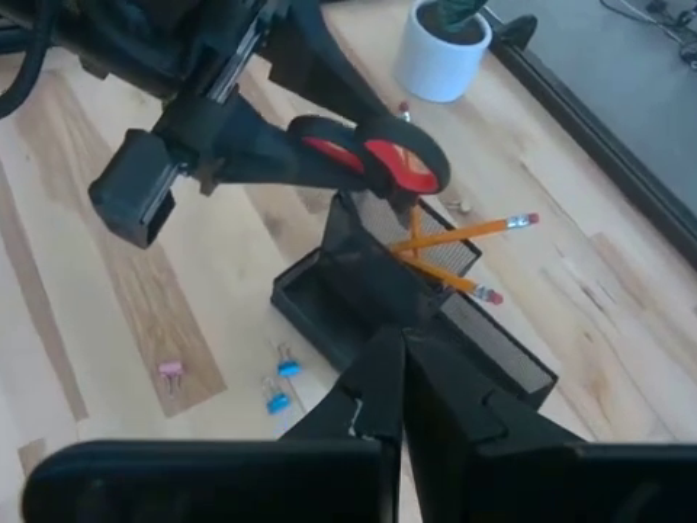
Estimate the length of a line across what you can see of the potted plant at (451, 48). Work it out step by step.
Actual span ≈ 9.0 cm
Endpoints: (403, 35), (481, 57)
Span in pixels = sqrt((481 - 403)^2 + (57 - 35)^2) = 81 px
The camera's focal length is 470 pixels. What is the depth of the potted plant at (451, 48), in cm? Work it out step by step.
Depth = focal length * actual span / span in pixels = 470 * 9.0 / 81 = 52.2 cm
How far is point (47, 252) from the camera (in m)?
0.372
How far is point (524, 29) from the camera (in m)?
0.629
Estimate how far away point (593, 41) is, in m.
2.349
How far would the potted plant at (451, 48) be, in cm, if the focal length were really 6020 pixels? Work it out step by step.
Depth = focal length * actual span / span in pixels = 6020 * 9.0 / 81 = 668.9 cm
